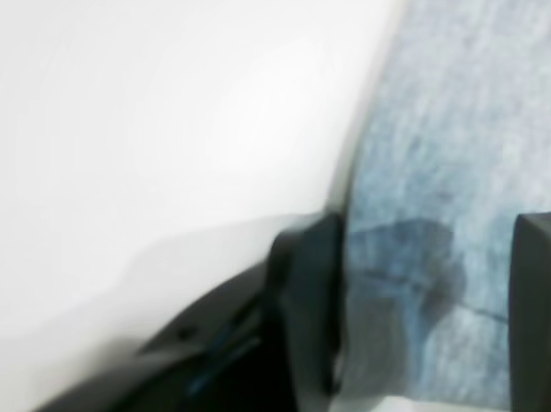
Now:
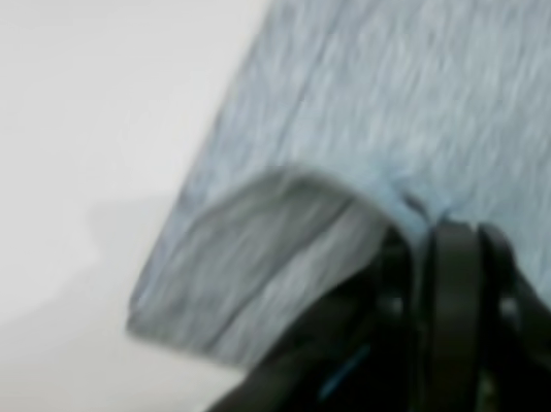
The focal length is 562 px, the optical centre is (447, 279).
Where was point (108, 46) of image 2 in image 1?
out of view
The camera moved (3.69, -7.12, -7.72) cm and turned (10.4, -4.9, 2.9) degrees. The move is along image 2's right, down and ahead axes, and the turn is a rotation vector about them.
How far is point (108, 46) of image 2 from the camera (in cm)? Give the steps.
Match in image 1: out of view, so can't triangulate
Depth ≈ 14.8 cm
